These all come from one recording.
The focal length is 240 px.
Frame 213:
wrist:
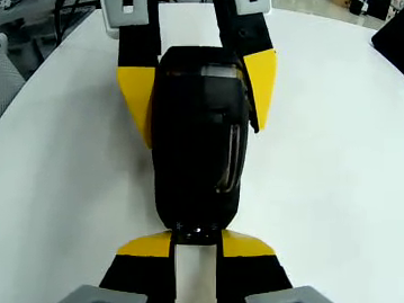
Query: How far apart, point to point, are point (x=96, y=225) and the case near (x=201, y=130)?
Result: 94 mm
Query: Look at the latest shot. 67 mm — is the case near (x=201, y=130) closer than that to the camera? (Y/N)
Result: N
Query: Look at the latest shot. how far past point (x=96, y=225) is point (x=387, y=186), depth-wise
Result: 23 mm
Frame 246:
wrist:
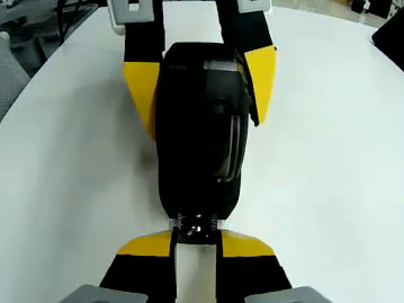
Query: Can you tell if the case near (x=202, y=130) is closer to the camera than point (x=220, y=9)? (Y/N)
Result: Y
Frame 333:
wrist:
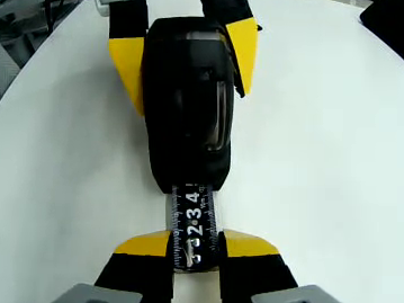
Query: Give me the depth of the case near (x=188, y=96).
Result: 102 mm
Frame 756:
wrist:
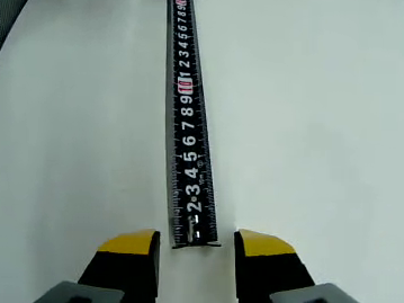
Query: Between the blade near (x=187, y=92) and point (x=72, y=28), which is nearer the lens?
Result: the blade near (x=187, y=92)
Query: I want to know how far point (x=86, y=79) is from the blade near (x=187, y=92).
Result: 85 mm
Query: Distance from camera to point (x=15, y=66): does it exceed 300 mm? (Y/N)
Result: N
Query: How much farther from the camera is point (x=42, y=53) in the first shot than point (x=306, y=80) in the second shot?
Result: 914 mm
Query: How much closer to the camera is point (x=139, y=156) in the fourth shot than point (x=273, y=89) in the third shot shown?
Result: 57 mm
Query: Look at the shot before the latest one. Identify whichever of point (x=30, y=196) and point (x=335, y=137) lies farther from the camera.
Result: point (x=335, y=137)
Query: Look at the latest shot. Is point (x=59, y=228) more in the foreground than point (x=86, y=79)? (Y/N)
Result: Y
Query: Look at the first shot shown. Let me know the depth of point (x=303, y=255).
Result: 128 mm
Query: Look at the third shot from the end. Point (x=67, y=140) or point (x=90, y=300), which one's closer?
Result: point (x=90, y=300)
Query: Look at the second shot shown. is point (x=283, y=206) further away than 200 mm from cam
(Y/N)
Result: N
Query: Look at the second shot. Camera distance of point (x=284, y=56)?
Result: 276 mm
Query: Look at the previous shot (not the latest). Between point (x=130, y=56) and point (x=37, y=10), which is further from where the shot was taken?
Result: point (x=37, y=10)
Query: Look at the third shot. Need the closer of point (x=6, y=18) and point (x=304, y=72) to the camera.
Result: point (x=304, y=72)
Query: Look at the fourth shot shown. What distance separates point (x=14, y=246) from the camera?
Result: 125 mm
